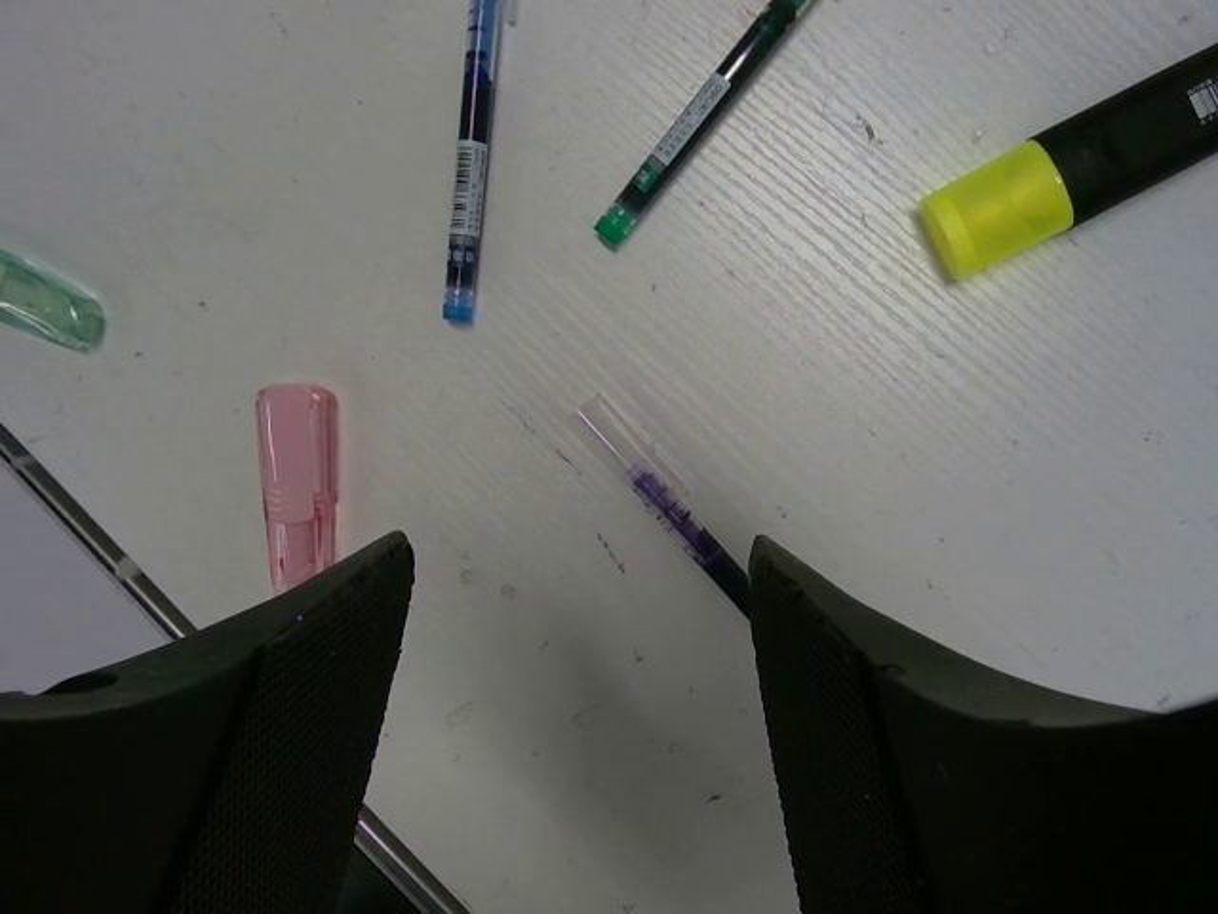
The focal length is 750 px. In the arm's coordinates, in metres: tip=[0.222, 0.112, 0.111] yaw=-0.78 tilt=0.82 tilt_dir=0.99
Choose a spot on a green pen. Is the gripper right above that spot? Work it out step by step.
Green pen: pixel (40, 303)
Spot straight below the gripper: (653, 493)
Error right in the picture ≈ -0.238 m
Error up in the picture ≈ 0.066 m
Picture right, in the arm's axes = (cos(yaw), sin(yaw)) = (cos(-0.78), sin(-0.78)) = (0.711, -0.703)
Picture up, in the arm's axes = (-sin(yaw), cos(yaw)) = (0.703, 0.711)
Move = error right × picture right + error up × picture up = -0.238 × (0.711, -0.703) + 0.066 × (0.703, 0.711) = (-0.123, 0.214) m
Target = tip + move = (0.222, 0.112) + (-0.123, 0.214) = (0.099, 0.326) m
Length of the move = √((-0.123)² + 0.214²) = 0.247 m
Lined up (within 0.02 m)? 0.247 ≥ 0.02, so no
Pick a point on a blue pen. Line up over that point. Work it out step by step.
Blue pen: pixel (467, 280)
Spot straight below the gripper: (653, 493)
Error right in the picture ≈ -0.063 m
Error up in the picture ≈ 0.069 m
Picture right, in the arm's axes = (cos(yaw), sin(yaw)) = (cos(-0.78), sin(-0.78)) = (0.711, -0.703)
Picture up, in the arm's axes = (-sin(yaw), cos(yaw)) = (0.703, 0.711)
Move = error right × picture right + error up × picture up = -0.063 × (0.711, -0.703) + 0.069 × (0.703, 0.711) = (0.004, 0.093) m
Target = tip + move = (0.222, 0.112) + (0.004, 0.093) = (0.226, 0.205) m
Length of the move = √(0.004² + 0.093²) = 0.093 m
Already lined up (within 0.02 m)? 0.093 ≥ 0.02, so no
